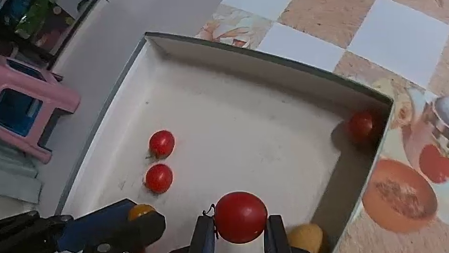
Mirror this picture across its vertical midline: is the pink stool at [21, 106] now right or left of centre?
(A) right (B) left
A

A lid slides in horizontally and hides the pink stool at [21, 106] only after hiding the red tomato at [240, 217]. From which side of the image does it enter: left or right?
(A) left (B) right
B

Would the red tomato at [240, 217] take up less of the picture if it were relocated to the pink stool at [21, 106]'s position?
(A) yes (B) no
A

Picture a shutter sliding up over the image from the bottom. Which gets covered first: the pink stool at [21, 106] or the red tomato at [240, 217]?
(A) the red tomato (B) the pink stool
A

